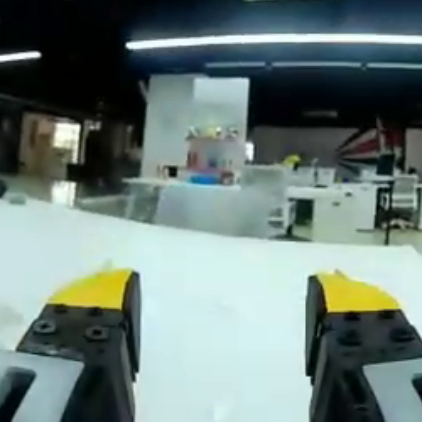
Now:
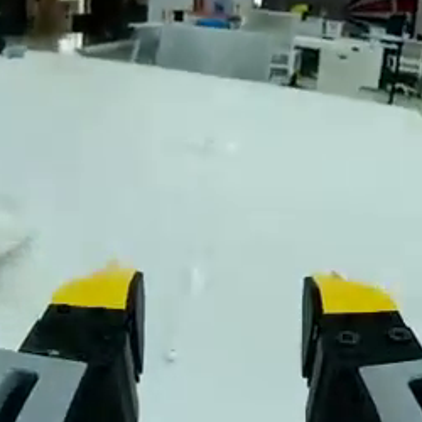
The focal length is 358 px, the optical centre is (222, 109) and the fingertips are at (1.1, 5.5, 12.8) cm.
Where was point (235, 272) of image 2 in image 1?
[249, 402]
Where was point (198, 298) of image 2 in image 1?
out of view
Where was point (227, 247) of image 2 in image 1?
[239, 383]
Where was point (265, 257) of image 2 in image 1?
[273, 384]
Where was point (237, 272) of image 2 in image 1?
[250, 402]
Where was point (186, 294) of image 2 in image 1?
out of view
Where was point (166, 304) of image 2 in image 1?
out of view
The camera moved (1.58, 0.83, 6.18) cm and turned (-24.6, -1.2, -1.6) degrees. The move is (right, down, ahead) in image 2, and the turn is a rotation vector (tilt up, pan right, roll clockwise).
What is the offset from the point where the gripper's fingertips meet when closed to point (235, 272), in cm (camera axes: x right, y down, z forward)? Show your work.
Match in image 1: (249, 402)
Lens distortion: too large to triangulate
Depth by eye ≈ 31.2 cm
Right of the camera ≈ 1.2 cm
Down from the camera ≈ 15.4 cm
From the fingertips = (right, down, depth) − fingertips = (1.2, 15.4, 31.2) − (1.1, 5.5, 12.8) = (0.1, 9.9, 18.4) cm
Would closing now pinch that exact spot? no
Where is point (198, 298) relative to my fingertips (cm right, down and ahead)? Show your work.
Match in image 1: out of view, so can't triangulate
Depth by eye ≈ 27.4 cm
Right of the camera ≈ -2.0 cm
Down from the camera ≈ 16.1 cm
From the fingertips = (right, down, depth) − fingertips = (-2.0, 16.1, 27.4) − (1.1, 5.5, 12.8) = (-3.1, 10.6, 14.6) cm
Would closing now pinch that exact spot? no
